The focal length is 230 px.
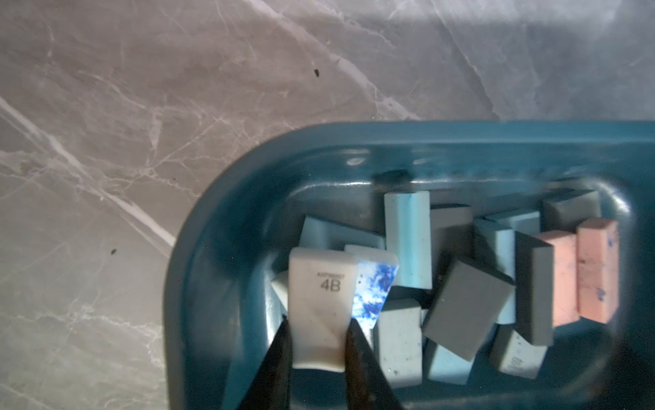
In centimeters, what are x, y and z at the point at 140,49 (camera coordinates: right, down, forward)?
(-8.9, -7.0, 11.3)

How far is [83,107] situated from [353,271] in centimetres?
15.0

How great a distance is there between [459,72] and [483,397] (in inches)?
7.23

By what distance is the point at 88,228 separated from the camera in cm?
12.1

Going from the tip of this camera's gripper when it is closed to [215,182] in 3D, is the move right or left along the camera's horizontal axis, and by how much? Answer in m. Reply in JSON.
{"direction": "left", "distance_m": 0.027}

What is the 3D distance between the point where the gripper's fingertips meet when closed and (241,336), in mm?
40

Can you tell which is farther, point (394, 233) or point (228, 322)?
point (394, 233)

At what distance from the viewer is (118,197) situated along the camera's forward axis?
0.120m

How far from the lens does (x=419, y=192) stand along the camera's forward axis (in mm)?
109

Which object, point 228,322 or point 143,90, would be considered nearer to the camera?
point 228,322

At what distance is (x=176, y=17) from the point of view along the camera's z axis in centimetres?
11.2

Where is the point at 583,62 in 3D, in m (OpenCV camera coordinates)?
(0.148, -0.073, 0.129)

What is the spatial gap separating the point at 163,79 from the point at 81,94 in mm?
40

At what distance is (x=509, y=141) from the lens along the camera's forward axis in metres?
0.062

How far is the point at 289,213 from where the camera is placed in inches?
4.73

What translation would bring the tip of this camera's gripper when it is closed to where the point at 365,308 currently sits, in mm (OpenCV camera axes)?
(23, -1, 19)

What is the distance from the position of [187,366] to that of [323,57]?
5.18 inches

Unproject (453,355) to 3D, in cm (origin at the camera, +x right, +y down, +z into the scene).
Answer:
(7.5, 8.1, 12.9)

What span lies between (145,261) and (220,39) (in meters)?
0.116

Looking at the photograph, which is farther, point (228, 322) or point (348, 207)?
point (348, 207)

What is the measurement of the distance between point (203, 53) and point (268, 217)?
0.274 feet

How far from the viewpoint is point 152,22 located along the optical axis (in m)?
0.112

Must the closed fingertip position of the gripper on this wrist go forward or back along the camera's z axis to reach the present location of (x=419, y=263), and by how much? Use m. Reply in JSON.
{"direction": "forward", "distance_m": 0.018}

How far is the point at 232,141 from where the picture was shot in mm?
121

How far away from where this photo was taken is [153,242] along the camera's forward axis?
0.124 metres
